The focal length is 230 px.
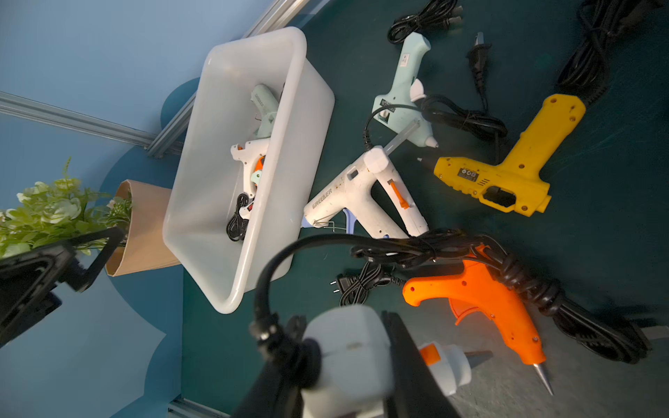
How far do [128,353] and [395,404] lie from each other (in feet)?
2.76

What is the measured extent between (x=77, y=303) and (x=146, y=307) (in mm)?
135

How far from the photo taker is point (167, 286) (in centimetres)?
68.6

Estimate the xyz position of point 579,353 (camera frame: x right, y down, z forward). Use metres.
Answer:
(0.222, 0.132, 0.212)

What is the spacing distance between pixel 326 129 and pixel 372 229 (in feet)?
0.62

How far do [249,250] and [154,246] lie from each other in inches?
13.15

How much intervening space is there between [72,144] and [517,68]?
3.154 ft

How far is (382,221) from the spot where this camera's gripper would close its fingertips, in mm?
226

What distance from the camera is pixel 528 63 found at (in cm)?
26.1

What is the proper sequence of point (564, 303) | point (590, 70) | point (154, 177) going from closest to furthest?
point (564, 303) < point (590, 70) < point (154, 177)

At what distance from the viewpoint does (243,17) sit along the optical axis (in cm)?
48.9

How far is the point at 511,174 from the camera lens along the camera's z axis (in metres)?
0.24

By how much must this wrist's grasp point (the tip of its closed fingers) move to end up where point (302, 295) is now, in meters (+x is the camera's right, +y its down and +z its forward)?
(-0.057, 0.109, 0.315)

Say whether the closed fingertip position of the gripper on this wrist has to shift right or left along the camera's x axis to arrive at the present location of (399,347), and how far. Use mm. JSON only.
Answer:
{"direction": "right", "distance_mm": 20}

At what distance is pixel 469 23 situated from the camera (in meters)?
0.30

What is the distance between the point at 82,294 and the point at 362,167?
29.14 inches

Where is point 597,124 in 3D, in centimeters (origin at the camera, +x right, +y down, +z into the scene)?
(25.2, -6.5, 22.4)

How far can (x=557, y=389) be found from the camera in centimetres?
21.7

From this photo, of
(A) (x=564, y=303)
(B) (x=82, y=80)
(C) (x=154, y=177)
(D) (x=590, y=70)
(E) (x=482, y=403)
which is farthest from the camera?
(C) (x=154, y=177)

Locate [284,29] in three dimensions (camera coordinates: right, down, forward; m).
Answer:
(-0.071, -0.222, 0.330)

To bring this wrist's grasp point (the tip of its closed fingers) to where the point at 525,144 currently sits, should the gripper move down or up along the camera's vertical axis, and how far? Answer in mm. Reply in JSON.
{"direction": "up", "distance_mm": 101}

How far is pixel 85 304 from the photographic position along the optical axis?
56.9 centimetres

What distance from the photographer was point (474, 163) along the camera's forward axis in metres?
0.26

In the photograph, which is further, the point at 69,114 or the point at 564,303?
the point at 69,114

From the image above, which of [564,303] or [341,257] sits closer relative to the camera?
[564,303]

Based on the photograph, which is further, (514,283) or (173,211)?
(173,211)

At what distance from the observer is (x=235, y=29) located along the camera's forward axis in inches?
20.02
